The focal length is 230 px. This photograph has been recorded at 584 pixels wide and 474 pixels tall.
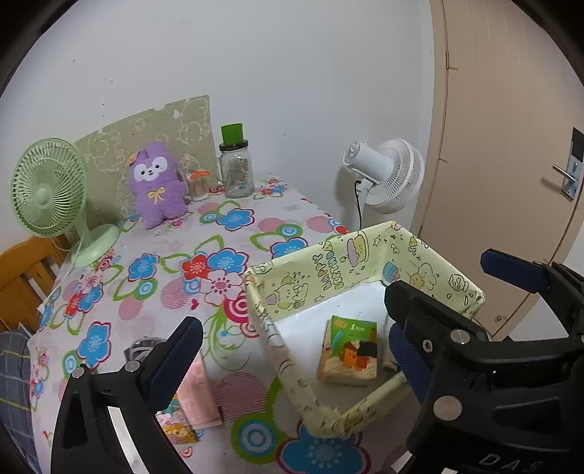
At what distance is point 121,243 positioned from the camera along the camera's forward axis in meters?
0.427

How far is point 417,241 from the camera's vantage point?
0.768 feet

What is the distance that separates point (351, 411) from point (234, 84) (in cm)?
71.4

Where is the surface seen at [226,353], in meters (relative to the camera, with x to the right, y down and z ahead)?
(-0.081, 0.116, 0.240)

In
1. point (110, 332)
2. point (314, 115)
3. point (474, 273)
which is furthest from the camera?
point (474, 273)

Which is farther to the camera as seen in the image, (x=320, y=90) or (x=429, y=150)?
(x=429, y=150)

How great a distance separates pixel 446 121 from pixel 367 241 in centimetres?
105.4

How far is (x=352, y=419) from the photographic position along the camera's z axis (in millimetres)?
102

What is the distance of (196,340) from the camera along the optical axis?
0.101 m

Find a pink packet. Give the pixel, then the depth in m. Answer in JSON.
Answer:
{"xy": [201, 394], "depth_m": 0.189}

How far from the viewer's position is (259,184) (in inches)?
24.25

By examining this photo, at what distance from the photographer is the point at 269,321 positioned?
161mm

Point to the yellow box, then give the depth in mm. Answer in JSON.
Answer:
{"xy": [329, 277], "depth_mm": 254}

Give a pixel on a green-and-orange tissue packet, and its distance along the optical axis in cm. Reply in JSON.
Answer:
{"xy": [349, 352], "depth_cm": 19.8}

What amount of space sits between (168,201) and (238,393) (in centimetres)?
44.8

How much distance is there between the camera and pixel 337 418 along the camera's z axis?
104 mm

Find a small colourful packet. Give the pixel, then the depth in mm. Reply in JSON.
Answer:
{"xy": [177, 427], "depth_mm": 145}

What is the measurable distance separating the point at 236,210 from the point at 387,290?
45.8 centimetres

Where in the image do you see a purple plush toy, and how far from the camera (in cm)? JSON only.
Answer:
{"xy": [157, 182], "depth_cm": 44.2}

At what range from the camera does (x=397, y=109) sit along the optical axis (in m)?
0.768

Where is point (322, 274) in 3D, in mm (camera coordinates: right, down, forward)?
(30, 21, 244)

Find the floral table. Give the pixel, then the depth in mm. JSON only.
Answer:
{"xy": [146, 310], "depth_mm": 283}

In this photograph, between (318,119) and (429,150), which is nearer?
(318,119)
